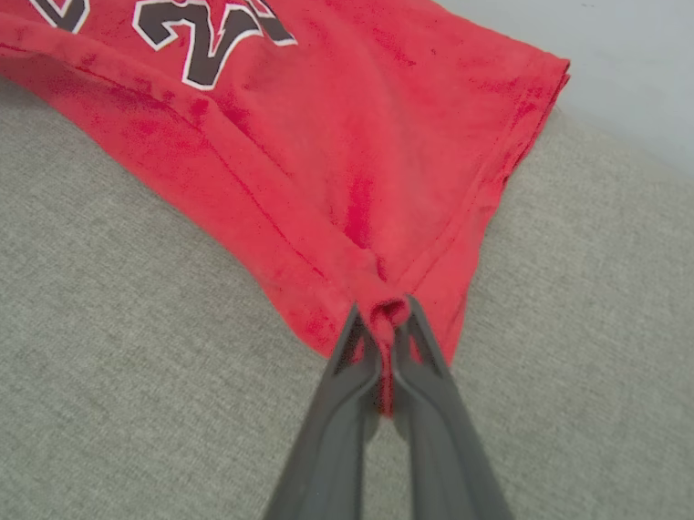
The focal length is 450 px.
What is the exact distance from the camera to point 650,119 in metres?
0.40

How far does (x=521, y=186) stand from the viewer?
229 mm

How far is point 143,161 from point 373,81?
0.378ft

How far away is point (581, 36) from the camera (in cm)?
38.3

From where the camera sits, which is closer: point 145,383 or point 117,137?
point 145,383

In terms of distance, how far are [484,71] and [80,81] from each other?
209 millimetres

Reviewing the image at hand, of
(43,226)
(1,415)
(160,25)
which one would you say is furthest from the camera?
(160,25)

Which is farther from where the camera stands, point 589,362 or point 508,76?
point 508,76

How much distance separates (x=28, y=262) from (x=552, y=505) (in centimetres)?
21.6

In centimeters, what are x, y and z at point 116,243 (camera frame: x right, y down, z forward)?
(-9.1, -0.6, 18.2)

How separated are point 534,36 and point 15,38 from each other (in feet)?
1.28

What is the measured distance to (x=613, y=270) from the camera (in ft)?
0.69

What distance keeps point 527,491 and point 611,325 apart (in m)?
0.09

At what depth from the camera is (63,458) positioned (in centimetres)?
14.5

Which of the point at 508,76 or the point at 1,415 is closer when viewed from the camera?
the point at 1,415

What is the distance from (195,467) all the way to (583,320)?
0.17 meters

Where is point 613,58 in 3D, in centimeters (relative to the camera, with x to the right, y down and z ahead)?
(23.5, -17.9, 38.1)

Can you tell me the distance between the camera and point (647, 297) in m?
0.20

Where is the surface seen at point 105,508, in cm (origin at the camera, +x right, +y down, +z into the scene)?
(-7.6, 7.8, 14.0)

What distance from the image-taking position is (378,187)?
0.20 m

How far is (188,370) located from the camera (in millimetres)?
162

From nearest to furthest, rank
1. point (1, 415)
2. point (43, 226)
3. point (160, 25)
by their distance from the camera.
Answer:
point (1, 415), point (43, 226), point (160, 25)

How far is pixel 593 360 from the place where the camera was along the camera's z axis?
184 millimetres
